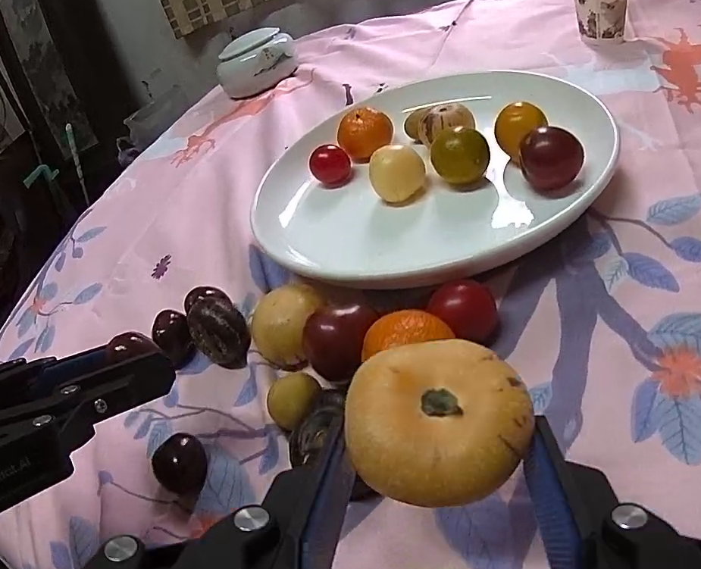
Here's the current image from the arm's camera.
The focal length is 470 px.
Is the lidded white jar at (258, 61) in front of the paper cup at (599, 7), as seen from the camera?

No

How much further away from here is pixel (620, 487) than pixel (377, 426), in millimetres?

37

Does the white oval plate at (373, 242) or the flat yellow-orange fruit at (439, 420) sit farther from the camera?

white oval plate

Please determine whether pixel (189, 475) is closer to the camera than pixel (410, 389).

No

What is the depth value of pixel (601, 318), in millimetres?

195

